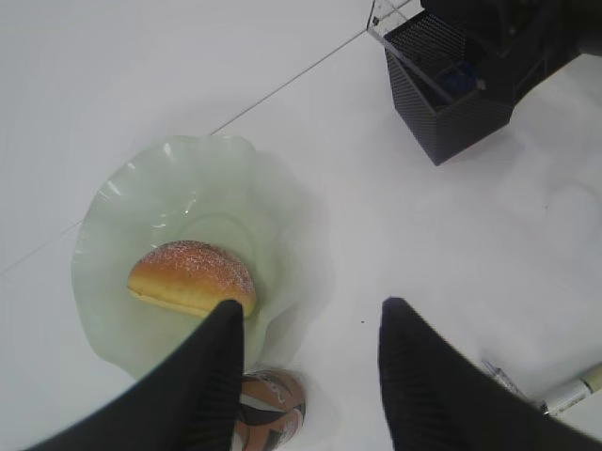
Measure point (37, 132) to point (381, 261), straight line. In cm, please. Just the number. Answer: 43
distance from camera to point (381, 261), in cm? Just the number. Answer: 40
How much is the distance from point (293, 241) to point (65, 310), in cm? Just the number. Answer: 25
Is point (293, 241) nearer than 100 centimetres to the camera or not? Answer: yes
